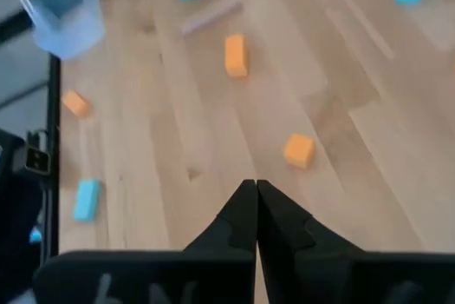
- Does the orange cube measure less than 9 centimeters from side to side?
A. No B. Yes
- B
